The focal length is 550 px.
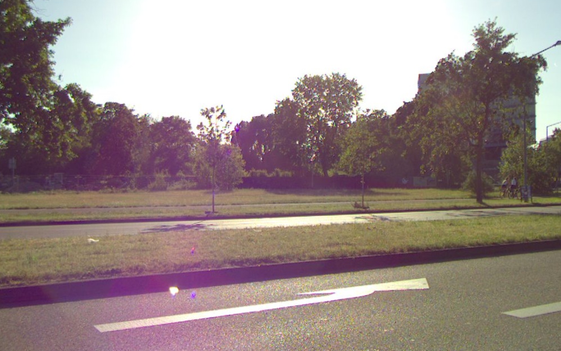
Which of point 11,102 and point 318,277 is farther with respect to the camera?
point 11,102

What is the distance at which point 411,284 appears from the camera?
7.52 m

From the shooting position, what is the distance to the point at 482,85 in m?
38.2

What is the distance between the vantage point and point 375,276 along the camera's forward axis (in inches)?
316

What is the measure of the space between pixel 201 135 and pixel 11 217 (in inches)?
368

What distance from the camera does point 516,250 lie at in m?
11.3

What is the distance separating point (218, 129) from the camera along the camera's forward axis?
24.7 metres

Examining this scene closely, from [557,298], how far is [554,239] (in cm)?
624

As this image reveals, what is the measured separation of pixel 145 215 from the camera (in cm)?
2164

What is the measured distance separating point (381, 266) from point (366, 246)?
86 cm

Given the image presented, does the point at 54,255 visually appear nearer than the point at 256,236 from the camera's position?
Yes

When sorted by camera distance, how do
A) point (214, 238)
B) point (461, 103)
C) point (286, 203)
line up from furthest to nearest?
point (461, 103), point (286, 203), point (214, 238)

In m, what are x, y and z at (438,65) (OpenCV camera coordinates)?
(9.62, -6.52, 35.32)

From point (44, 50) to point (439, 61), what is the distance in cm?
2360

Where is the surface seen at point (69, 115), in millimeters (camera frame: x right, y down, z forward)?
(-8160, -2202, 20539)

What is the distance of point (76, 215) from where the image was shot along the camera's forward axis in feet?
66.8

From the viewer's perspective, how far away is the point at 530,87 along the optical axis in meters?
35.5

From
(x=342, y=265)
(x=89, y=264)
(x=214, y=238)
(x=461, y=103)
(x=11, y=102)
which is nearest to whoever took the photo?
(x=89, y=264)

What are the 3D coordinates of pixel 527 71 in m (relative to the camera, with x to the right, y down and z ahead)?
(15.06, -6.16, 36.04)

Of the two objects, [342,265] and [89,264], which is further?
[342,265]

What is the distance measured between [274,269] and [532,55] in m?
33.8

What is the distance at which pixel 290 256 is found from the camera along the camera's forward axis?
8654mm

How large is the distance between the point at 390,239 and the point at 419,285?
2.96 meters
